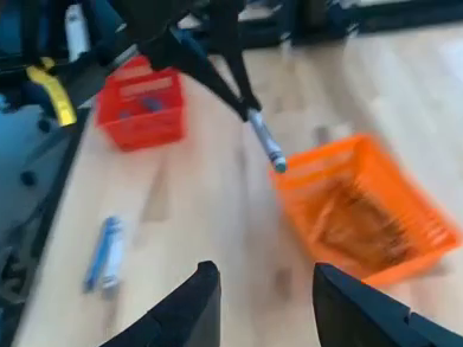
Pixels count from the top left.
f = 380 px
To center on the orange basket at (351, 161), the arm must translate right.
Counting only the direction the gripper points, the orange basket at (351, 161) is ahead of the jaw tips by 30.6 cm.
